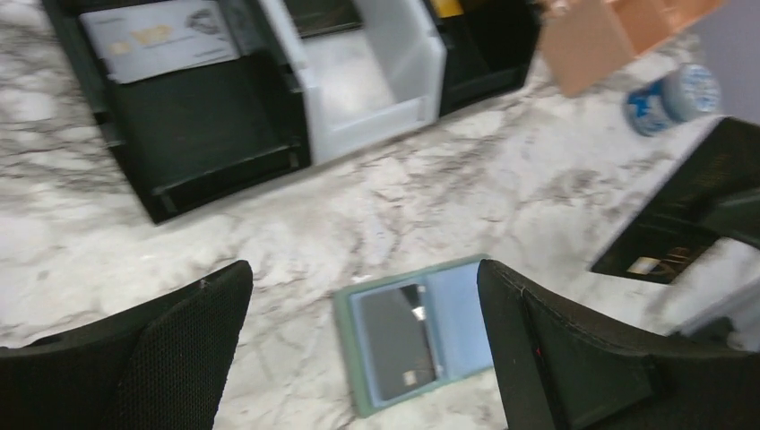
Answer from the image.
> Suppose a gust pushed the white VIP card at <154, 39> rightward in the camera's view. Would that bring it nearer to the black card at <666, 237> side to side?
yes
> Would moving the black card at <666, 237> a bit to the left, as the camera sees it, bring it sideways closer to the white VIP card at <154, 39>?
yes
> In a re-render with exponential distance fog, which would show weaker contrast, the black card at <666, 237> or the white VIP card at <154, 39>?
the white VIP card
